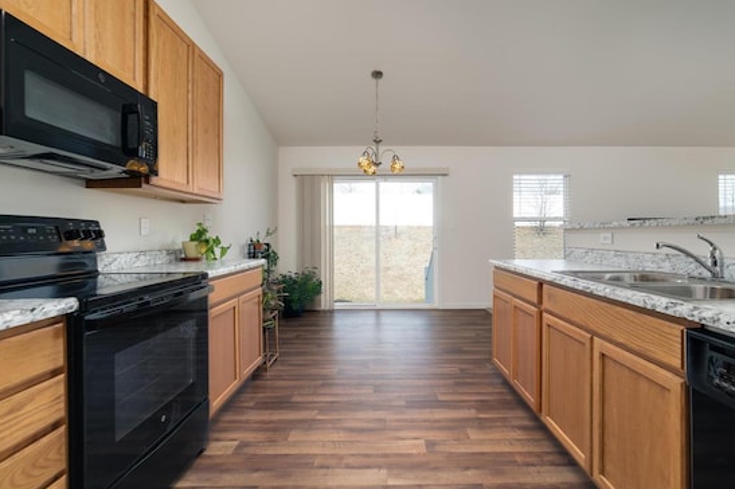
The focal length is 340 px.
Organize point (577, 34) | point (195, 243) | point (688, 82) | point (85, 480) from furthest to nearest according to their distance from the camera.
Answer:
point (688, 82) > point (577, 34) > point (195, 243) > point (85, 480)

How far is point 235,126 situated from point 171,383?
268 centimetres

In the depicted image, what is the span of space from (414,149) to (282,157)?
192 cm

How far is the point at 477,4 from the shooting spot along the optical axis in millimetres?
2727

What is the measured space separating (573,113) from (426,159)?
1.89m

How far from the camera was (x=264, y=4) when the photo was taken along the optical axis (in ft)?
9.05

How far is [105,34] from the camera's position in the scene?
1449 millimetres

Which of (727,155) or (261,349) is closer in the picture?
(261,349)

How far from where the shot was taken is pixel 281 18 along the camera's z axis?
9.45 ft

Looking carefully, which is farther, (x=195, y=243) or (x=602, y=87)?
(x=602, y=87)

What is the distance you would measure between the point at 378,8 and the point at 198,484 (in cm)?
339

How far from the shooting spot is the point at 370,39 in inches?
121

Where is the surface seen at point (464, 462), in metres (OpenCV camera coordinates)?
(0.47, 1.05, 1.64)

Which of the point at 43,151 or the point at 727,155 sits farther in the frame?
the point at 727,155

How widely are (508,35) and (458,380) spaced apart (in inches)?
120

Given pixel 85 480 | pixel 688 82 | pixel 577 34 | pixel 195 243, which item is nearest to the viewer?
pixel 85 480

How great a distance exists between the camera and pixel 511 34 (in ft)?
9.87

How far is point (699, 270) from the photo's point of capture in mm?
1561

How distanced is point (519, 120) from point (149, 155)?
4.14 m

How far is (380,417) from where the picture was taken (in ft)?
6.70

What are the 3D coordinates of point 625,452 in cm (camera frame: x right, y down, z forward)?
(91, 73, 118)

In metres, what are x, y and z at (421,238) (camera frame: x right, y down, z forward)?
(0.80, -0.10, 4.95)

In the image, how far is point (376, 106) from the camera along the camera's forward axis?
3.99 meters
